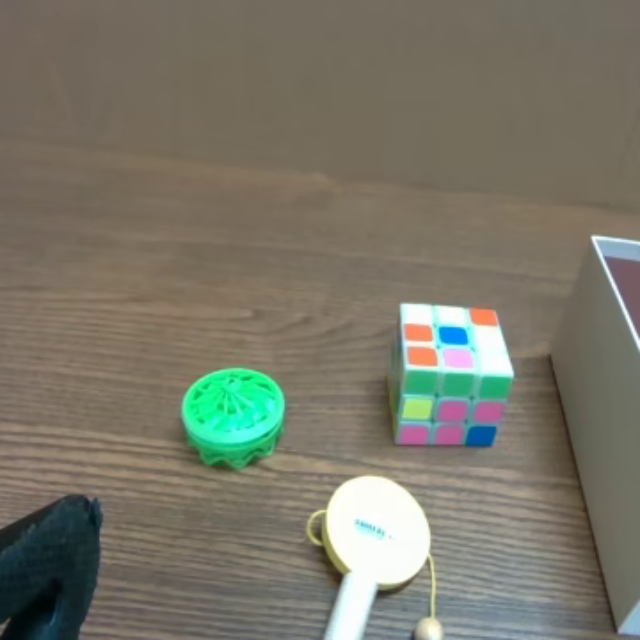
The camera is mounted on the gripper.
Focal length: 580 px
Which one, the round green toy at x=233, y=400 or the cream paddle toy at x=376, y=525, is not the leftmost of the two? the cream paddle toy
Starting your eye at the round green toy at x=233, y=400 in the image and moving it to the cream paddle toy at x=376, y=525, does your gaze move left or right? right
Reading the image from its top edge downward, does the colour cube at x=450, y=370 come before the handle? yes
